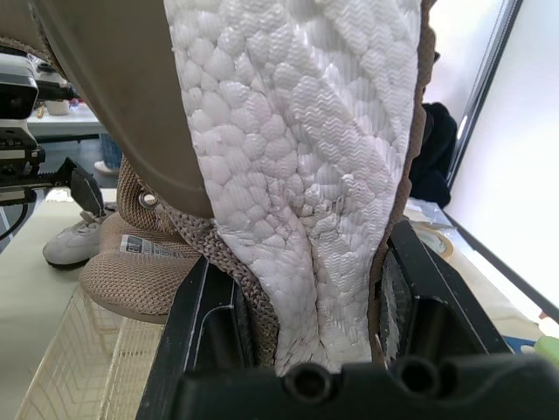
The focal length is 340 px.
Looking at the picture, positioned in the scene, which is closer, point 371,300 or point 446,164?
point 371,300

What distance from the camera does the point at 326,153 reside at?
0.061 m

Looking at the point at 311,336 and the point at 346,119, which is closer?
the point at 346,119

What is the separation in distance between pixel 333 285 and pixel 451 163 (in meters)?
1.055

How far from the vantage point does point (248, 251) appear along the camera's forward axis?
65 mm

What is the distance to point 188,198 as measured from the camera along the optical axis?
0.063m

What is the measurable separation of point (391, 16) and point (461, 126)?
3.568ft

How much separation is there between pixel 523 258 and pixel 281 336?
0.905 meters

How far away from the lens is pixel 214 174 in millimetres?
60

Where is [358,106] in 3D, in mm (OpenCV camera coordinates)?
(14, -18, 61)

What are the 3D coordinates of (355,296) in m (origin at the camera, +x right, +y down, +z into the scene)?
(0.017, 0.020, 0.078)

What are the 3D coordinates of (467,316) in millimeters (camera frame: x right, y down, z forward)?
(34, 20, 61)

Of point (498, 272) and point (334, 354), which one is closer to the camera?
point (334, 354)

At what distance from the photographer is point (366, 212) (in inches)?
2.67

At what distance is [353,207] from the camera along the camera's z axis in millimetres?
67

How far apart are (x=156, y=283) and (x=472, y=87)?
1.104m

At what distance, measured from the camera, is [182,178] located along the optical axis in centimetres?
6.2

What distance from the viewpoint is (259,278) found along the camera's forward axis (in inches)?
2.63

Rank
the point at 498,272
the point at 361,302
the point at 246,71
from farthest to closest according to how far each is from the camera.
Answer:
1. the point at 498,272
2. the point at 361,302
3. the point at 246,71

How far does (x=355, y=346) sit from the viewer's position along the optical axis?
0.281 ft

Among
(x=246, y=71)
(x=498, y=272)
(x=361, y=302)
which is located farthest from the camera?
(x=498, y=272)
